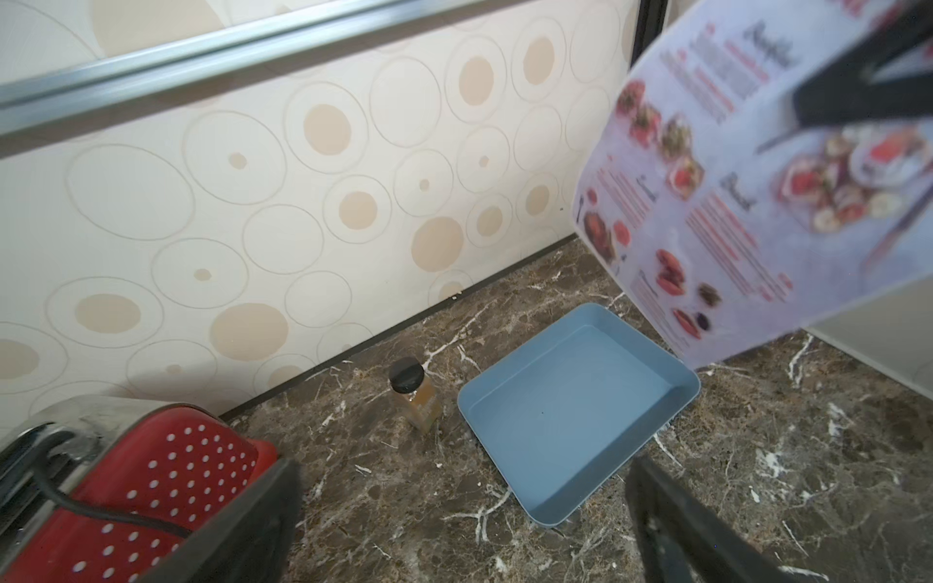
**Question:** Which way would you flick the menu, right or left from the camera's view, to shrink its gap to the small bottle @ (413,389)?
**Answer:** left

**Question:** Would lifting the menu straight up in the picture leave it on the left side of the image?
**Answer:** no

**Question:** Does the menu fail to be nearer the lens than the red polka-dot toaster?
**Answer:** no

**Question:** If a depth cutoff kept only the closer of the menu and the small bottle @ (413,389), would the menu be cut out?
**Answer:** no

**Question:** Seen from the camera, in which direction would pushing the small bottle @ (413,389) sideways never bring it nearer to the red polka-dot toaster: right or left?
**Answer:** right

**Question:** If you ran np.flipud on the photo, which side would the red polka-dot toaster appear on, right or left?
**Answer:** left

